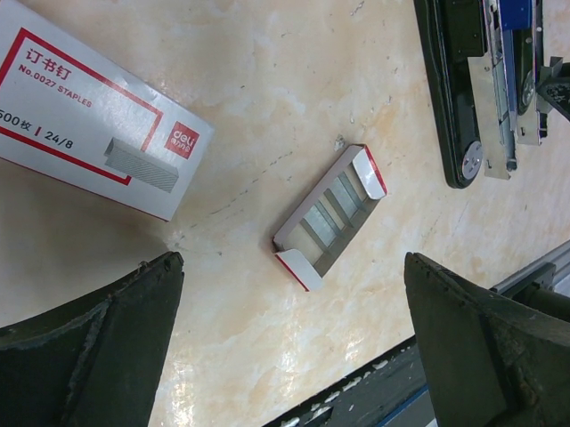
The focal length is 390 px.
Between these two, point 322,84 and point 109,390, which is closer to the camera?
point 109,390

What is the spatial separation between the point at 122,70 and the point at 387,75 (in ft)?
0.473

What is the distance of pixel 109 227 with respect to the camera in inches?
5.40

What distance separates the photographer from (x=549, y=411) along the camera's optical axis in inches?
2.59

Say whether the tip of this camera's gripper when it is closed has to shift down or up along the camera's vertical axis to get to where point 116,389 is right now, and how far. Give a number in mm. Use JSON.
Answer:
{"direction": "down", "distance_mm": 23}

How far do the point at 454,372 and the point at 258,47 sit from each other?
134mm

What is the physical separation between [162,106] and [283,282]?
111 mm

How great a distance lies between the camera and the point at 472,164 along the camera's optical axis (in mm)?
277

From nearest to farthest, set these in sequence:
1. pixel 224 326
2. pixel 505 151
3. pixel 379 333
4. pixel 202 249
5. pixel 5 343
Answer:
pixel 5 343, pixel 202 249, pixel 224 326, pixel 505 151, pixel 379 333

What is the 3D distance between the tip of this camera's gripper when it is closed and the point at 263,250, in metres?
0.040

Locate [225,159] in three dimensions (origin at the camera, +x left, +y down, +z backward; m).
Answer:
(0.024, -0.022, -0.160)

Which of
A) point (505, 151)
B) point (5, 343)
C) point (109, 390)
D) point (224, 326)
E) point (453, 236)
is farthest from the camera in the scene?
point (453, 236)

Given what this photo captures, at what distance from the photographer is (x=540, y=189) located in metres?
0.425

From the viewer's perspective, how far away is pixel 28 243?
0.402ft

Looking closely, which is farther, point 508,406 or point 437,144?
point 437,144

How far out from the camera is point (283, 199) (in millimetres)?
186

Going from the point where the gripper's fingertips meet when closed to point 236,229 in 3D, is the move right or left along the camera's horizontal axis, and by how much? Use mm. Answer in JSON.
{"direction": "left", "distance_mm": 24}

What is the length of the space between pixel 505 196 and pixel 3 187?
1.276ft

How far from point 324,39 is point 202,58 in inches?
2.46

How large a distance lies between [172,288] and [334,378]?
16.7 centimetres

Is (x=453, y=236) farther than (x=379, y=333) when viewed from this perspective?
Yes

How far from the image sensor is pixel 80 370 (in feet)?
0.255

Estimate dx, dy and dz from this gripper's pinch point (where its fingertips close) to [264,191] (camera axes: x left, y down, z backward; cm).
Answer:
(1.2, -2.9, -2.8)

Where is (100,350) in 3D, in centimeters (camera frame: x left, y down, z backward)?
(4.1, 3.0, -8.6)

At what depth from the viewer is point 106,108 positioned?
0.377 ft

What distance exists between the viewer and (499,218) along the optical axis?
370 mm

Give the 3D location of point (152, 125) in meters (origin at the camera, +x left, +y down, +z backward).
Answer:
(0.043, -0.029, -0.126)
